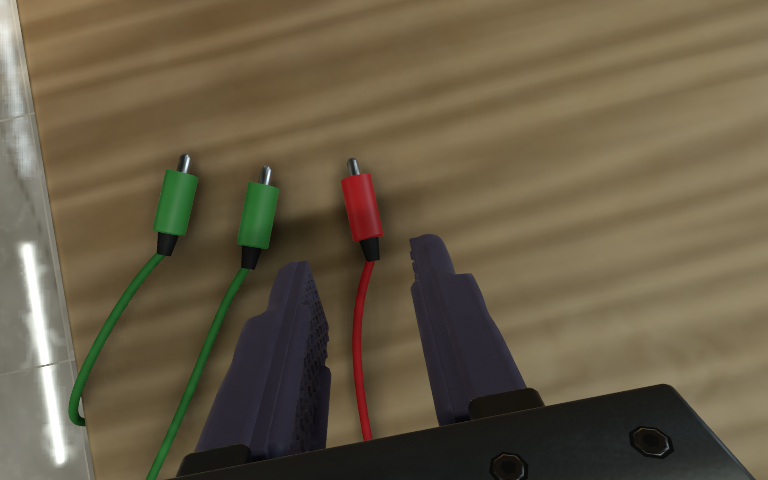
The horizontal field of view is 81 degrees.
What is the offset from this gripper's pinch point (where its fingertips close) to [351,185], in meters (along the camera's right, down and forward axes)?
(-0.008, -0.039, 0.042)

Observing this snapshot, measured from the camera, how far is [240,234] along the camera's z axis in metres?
0.197

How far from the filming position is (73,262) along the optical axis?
21.3 cm

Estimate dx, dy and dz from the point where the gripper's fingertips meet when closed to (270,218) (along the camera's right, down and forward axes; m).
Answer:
(-0.045, -0.025, 0.048)

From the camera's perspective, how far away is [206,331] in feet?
0.683

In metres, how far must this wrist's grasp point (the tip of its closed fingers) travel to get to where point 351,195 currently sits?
0.055

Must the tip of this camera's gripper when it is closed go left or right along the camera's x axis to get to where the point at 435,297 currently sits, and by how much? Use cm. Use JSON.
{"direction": "right", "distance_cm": 1.9}

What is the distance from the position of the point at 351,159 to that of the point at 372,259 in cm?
4.6

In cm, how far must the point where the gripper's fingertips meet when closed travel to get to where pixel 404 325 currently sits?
5.8

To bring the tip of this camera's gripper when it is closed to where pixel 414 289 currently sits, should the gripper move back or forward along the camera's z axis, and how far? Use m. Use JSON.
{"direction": "back", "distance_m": 0.034}

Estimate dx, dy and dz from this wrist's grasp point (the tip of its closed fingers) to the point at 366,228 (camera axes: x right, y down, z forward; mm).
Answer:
(-2, -20, 41)

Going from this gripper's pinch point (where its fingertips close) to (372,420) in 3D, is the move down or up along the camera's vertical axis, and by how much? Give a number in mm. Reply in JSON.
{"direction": "down", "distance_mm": 66}

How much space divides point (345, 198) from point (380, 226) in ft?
0.065

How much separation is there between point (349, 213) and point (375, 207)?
12 millimetres

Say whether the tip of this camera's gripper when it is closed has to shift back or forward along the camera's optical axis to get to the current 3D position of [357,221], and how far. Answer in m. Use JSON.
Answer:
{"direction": "forward", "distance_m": 0.041}

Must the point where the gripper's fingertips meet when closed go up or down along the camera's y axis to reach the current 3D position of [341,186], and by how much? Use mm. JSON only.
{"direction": "up", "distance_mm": 40}

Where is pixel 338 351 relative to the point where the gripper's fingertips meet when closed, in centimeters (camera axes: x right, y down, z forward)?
(-1.5, 3.6, 5.2)

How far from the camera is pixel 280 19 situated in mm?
215

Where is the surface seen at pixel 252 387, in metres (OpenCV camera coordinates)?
(-0.028, 0.031, 0.094)

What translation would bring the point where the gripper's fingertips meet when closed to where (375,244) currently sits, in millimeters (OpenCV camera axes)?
(2, -13, 44)
